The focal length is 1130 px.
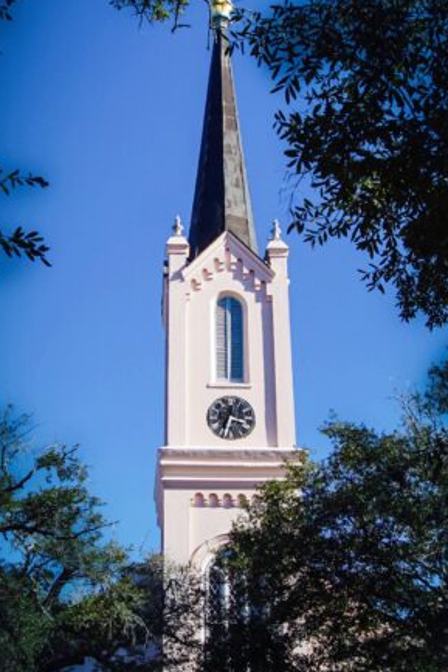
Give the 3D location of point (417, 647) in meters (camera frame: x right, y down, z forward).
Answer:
(3.19, 5.13, 18.34)

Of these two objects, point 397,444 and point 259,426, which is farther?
point 259,426

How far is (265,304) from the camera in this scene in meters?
42.1

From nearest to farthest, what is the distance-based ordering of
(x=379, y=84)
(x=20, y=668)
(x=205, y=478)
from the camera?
(x=379, y=84), (x=20, y=668), (x=205, y=478)

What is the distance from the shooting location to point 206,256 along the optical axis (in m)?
42.9

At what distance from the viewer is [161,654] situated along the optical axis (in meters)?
22.7

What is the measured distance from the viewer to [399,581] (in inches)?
731

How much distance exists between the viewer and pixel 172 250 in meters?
43.0

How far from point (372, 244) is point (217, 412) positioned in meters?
31.0

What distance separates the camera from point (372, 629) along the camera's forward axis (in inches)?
753

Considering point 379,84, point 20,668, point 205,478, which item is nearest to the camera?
point 379,84

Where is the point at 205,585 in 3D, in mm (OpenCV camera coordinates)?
(-433, 5818, 25958)

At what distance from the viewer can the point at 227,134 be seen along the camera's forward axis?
4793cm

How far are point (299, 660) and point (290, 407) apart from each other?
63.2 feet

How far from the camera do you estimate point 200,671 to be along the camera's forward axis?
70.0 ft

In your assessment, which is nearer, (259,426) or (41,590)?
(41,590)

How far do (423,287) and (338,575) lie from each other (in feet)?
38.6

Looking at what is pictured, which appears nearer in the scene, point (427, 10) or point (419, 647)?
point (427, 10)

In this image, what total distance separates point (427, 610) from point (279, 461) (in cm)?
1980

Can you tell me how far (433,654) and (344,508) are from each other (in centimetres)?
320

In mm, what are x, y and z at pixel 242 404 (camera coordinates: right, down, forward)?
(652, 2407, 39471)

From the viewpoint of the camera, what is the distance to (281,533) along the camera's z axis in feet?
68.8

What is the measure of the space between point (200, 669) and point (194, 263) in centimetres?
2315
